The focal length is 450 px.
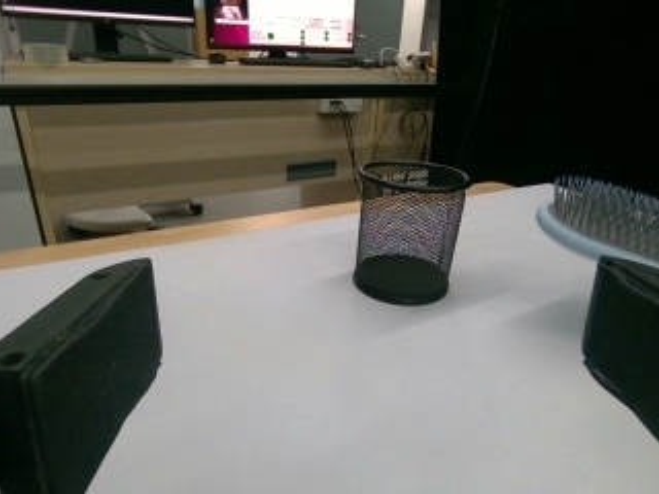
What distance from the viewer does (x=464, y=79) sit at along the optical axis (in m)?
1.49

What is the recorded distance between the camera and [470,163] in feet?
5.22

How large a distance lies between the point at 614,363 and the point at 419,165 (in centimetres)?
32.6

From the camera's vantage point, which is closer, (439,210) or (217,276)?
(439,210)

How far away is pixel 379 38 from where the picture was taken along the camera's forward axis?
5250 millimetres

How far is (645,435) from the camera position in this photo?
9.58 inches

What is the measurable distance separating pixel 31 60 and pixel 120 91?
36.4 centimetres

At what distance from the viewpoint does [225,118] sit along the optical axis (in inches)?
57.29

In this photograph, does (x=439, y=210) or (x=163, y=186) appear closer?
(x=439, y=210)

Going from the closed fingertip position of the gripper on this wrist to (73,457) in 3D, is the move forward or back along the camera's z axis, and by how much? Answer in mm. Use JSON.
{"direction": "back", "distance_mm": 51}

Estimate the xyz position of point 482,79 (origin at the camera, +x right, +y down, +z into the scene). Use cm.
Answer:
(50.6, -55.4, 147.7)

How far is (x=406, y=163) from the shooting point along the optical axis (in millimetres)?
395

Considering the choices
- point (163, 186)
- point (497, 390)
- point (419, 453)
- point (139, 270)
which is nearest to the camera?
point (139, 270)

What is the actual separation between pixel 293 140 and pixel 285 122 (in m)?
0.08

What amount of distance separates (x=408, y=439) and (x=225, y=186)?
1.42 meters

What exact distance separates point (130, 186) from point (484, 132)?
3.917ft

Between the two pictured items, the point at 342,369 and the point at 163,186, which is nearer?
the point at 342,369

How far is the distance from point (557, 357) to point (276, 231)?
0.30 m

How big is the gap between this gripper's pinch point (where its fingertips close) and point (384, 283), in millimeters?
249

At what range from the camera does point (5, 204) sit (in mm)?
1208

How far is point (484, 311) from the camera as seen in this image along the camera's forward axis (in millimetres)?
356

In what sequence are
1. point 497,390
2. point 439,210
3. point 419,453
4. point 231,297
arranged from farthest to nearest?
point 231,297
point 439,210
point 497,390
point 419,453

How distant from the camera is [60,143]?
1.25 m

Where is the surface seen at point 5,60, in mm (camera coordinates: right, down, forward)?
(-845, -486, 1140)

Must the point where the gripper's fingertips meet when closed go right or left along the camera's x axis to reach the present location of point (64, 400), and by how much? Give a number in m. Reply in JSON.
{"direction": "left", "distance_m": 0.044}

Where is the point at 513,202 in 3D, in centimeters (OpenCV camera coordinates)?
(25.7, -6.2, 62.7)

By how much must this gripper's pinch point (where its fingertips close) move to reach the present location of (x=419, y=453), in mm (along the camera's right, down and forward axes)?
(37, 97, 112)
